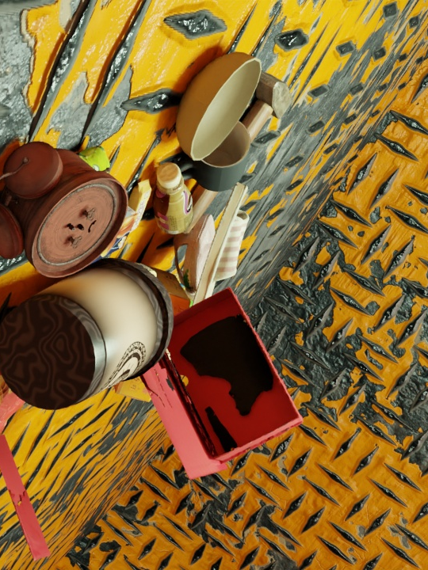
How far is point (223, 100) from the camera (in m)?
0.937
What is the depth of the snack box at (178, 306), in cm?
125.5
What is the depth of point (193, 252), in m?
1.286
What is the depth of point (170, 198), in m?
1.038
